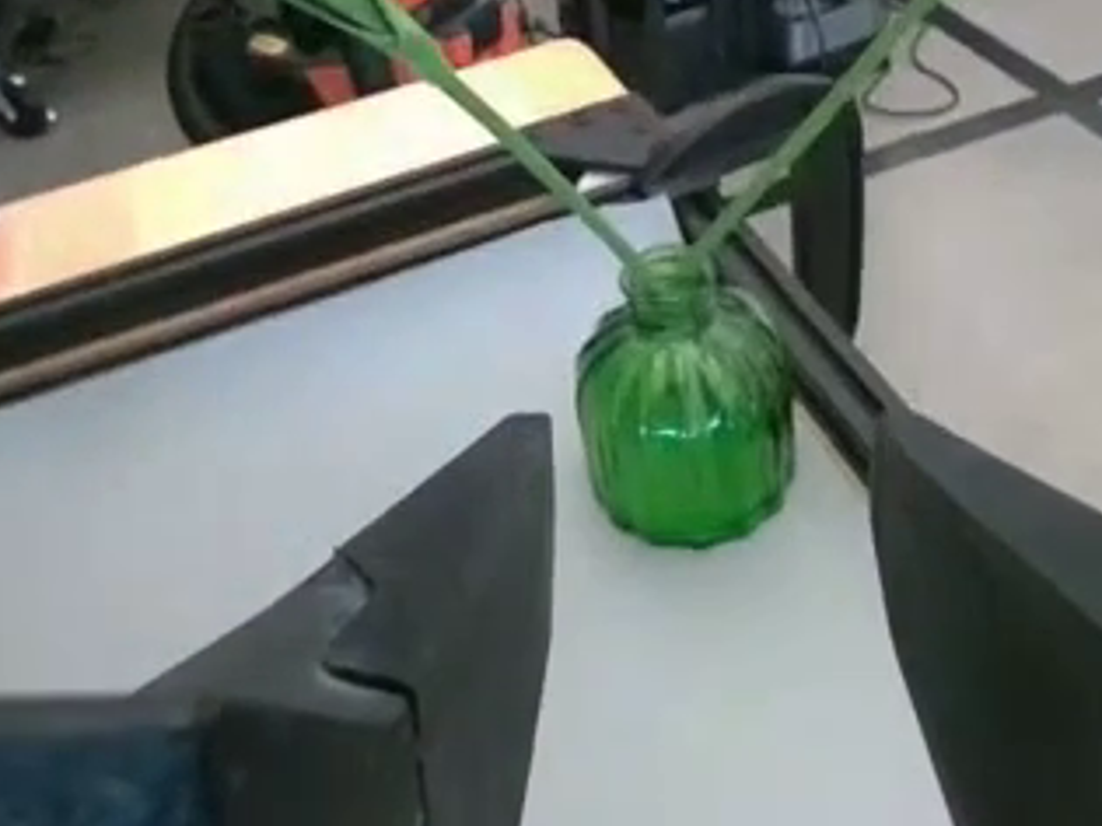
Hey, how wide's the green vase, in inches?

2.5

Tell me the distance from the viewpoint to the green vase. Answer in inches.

12.5

